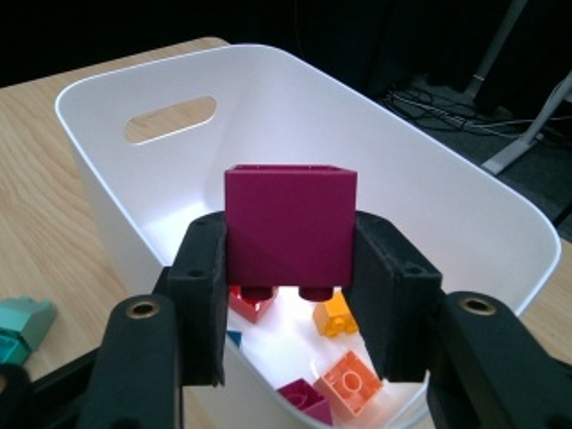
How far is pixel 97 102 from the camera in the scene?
24.8cm

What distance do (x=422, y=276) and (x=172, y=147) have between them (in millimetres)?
282

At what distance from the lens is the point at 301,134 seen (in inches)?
12.75

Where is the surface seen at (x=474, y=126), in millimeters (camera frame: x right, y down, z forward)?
(892, -422, 1920)

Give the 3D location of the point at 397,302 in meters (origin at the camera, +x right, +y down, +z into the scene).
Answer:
(0.021, 0.017, 0.074)

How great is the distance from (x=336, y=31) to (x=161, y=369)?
162.8 centimetres

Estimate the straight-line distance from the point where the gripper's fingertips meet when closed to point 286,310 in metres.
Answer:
0.212

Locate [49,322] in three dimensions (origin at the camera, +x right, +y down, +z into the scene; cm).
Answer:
(-17.1, 7.8, 26.7)

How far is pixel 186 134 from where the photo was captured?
1.054 feet

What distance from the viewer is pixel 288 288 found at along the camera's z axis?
0.327m

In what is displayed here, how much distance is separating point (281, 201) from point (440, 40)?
88.04 inches

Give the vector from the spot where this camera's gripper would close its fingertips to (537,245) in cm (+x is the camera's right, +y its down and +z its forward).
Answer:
(12.9, 1.0, 9.7)

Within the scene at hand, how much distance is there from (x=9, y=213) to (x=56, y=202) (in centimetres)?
4.0

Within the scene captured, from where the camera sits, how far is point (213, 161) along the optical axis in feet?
1.186

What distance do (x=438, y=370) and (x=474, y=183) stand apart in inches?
7.37

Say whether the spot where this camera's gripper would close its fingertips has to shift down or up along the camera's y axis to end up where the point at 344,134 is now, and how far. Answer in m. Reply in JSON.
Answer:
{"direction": "up", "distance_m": 0.066}

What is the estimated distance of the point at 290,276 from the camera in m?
0.098

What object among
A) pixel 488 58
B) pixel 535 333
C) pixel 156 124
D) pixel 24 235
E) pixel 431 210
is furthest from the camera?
pixel 488 58

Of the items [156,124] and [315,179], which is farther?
[156,124]

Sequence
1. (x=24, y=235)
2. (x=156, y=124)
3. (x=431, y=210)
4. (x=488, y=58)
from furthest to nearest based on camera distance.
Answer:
1. (x=488, y=58)
2. (x=156, y=124)
3. (x=24, y=235)
4. (x=431, y=210)

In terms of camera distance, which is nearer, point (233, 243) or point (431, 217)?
point (233, 243)

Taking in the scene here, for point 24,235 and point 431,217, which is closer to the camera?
point 431,217

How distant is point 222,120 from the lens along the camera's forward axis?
338mm

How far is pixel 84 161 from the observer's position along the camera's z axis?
0.189 metres

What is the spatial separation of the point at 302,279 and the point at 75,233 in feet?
0.991

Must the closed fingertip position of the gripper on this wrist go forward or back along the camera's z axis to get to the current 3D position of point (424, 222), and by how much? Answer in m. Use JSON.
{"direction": "forward", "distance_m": 0.158}

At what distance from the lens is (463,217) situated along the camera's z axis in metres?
0.247
